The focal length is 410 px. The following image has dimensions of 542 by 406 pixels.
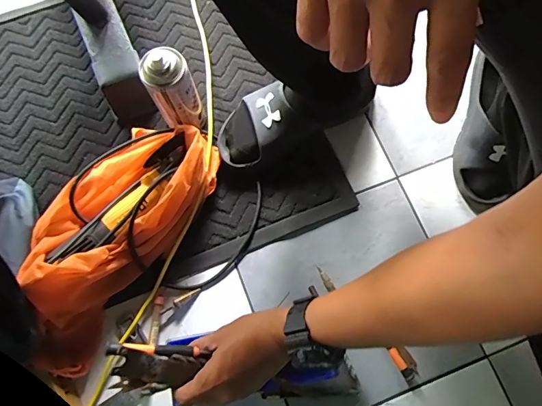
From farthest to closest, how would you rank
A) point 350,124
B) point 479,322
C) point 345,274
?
point 350,124
point 345,274
point 479,322

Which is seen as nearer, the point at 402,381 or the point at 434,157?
the point at 402,381

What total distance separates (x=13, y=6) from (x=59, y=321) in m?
0.602

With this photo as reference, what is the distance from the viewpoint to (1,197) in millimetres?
575

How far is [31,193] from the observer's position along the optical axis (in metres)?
0.632

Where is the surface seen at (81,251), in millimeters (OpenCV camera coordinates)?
(-256, 66, 551)

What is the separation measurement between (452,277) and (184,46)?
0.636 meters

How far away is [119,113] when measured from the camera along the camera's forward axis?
2.236 ft

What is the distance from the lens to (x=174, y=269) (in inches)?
24.75

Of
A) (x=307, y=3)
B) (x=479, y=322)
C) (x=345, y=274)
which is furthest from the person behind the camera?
(x=345, y=274)

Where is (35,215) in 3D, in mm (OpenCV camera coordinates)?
(-346, 19, 598)

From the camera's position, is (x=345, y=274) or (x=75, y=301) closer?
(x=75, y=301)

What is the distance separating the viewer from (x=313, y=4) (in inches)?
7.81

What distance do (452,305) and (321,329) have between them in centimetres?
12.9

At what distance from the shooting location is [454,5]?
0.171m

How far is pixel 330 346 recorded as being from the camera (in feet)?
1.242

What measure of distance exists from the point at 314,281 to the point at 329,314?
0.266m

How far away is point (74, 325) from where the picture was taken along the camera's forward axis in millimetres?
570

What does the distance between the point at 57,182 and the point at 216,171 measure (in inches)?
10.46

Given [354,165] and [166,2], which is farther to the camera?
[166,2]

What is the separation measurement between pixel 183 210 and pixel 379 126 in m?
0.361

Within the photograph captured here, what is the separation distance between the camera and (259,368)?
421mm

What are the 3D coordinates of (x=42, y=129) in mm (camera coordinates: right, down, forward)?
(-390, -125, 695)
